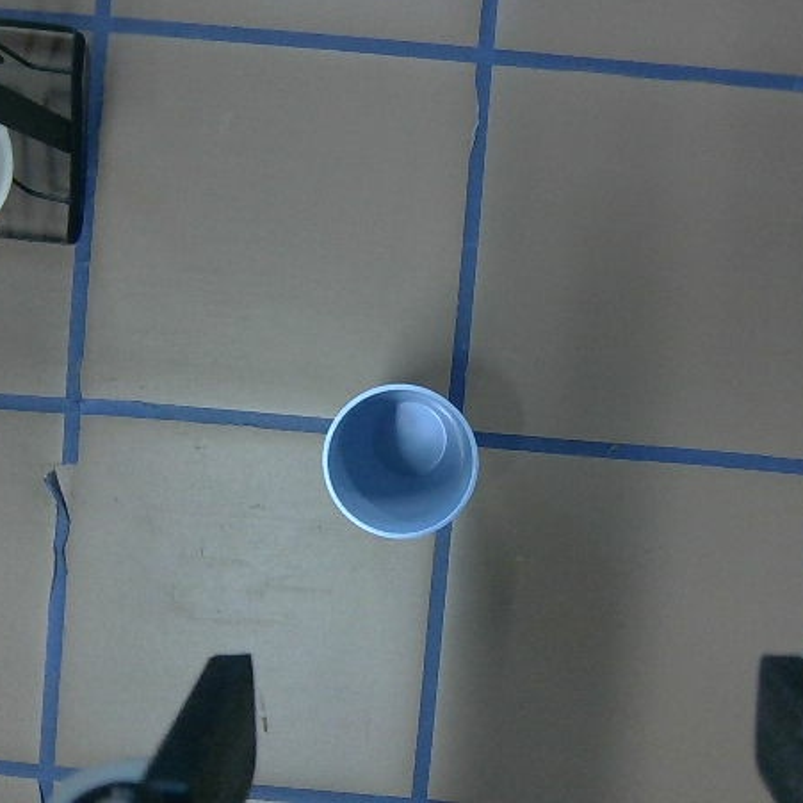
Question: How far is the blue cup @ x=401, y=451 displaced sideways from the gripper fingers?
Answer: From here, 3.7 cm left.

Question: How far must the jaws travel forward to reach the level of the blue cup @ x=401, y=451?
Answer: That'd be 36.0 cm.

